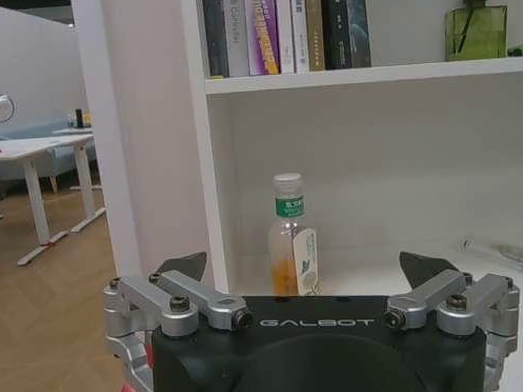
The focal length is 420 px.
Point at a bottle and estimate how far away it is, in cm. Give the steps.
Position in the image: (483, 40)
Opposite edges: (445, 25), (506, 25)
Size in the image = 506 - 445 = 61 px
Physical size ≈ 9.9 cm
Depth = focal length · physical size / size in the image = 420 · 9.9 / 61 = 68.2 cm
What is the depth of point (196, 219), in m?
0.811
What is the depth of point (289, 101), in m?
0.763
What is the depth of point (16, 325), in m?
2.061
